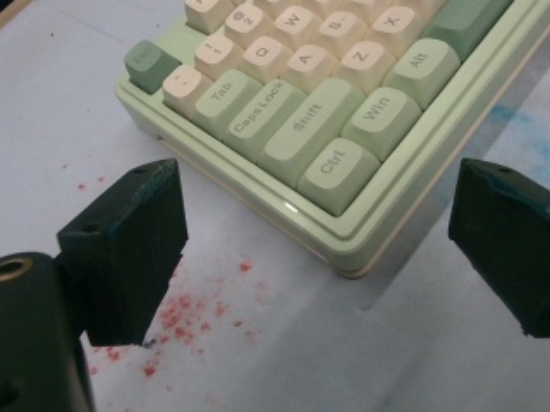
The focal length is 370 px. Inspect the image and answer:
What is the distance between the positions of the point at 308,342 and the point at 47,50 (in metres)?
0.289

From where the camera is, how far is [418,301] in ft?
0.377

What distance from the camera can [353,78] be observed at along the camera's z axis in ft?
0.421

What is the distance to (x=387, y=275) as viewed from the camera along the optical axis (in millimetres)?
122

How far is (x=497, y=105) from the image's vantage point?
13.4cm

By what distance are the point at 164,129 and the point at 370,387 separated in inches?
4.81

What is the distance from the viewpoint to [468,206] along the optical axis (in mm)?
91

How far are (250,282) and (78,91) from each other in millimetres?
184

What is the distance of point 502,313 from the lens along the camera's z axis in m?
0.105

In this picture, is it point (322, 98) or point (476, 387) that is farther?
point (322, 98)

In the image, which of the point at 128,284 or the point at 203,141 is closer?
the point at 128,284

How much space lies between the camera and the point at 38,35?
30.1 cm

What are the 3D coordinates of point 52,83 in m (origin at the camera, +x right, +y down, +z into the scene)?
(-0.149, -0.083, 0.260)

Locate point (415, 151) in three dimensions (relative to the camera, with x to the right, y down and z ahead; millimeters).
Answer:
(44, -17, 115)

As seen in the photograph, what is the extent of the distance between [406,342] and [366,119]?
0.071 meters

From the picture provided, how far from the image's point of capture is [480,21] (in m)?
0.123

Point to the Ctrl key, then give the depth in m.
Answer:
[339,167], 0.113 m

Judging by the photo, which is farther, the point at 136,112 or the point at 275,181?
the point at 136,112
